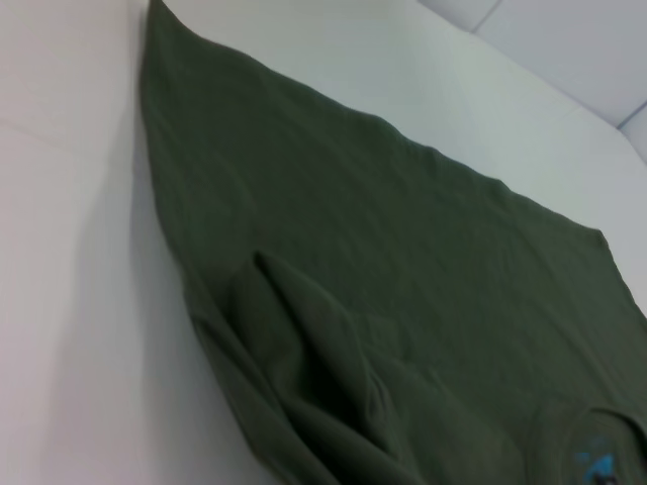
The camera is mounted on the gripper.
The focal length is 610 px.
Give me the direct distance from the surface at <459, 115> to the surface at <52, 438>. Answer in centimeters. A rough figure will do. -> 55 centimetres
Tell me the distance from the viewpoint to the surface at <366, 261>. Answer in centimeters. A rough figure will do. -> 38 centimetres
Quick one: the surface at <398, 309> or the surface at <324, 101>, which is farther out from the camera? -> The surface at <324, 101>
